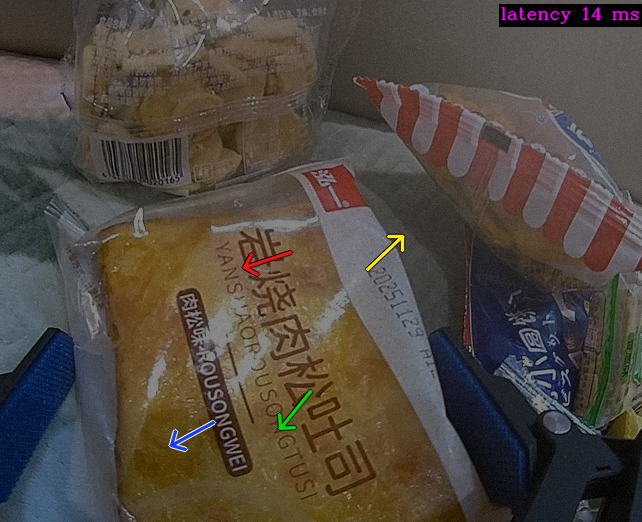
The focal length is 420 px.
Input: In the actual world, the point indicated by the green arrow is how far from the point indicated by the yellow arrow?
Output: 109 millimetres
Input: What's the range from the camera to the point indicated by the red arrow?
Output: 93 millimetres
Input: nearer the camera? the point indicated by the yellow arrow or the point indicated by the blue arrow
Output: the point indicated by the blue arrow
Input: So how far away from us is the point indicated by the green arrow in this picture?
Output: 82 millimetres
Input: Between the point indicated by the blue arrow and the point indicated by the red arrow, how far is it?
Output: 42 millimetres
